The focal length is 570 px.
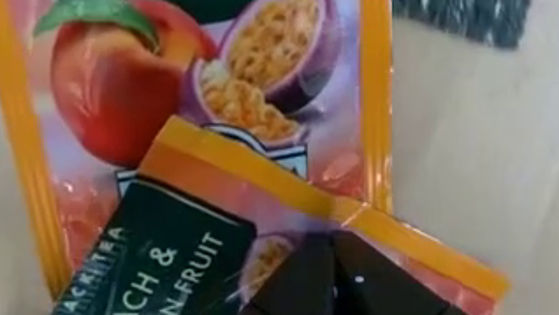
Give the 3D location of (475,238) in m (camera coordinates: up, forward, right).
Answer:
(-0.015, 0.110, 0.037)

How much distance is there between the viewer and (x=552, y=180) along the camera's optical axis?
110mm

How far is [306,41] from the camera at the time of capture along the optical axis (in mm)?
102

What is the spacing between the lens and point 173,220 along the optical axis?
10.4cm

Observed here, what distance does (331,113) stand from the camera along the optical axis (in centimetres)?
10.6

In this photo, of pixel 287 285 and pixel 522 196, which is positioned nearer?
pixel 287 285

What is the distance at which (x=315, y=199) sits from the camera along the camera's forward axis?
0.108 m

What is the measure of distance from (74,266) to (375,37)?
0.231ft

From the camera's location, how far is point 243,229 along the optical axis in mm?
106

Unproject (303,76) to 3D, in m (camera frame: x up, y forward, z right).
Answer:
(0.015, 0.104, 0.004)

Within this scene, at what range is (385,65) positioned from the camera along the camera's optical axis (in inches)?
4.17

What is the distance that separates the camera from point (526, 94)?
4.28 inches

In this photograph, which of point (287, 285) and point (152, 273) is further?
point (152, 273)

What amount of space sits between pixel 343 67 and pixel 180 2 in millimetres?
31

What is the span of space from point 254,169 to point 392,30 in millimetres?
36
